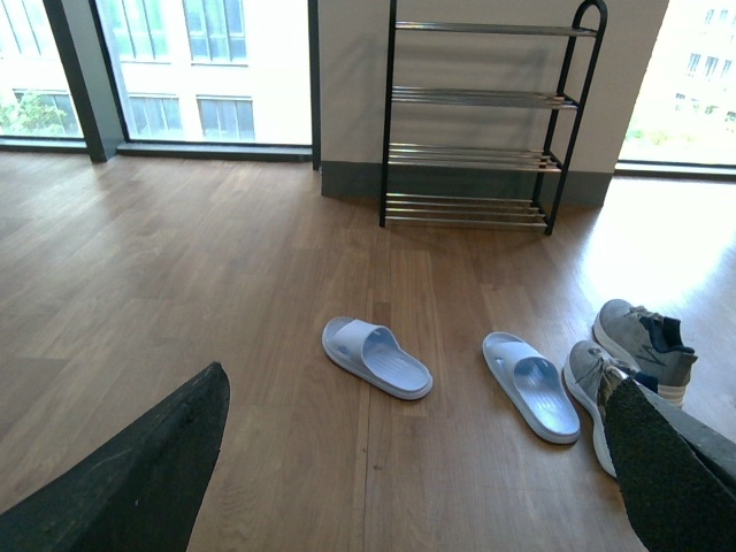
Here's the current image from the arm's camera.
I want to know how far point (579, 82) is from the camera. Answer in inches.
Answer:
approximately 51.5 in
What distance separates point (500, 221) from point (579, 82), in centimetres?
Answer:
approximately 44.8 cm
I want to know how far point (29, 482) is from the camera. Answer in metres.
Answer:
approximately 0.626 m
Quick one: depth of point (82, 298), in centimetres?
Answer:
approximately 101.8 cm
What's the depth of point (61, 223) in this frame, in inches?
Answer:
approximately 53.1 in
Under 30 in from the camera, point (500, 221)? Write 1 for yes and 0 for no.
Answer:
0
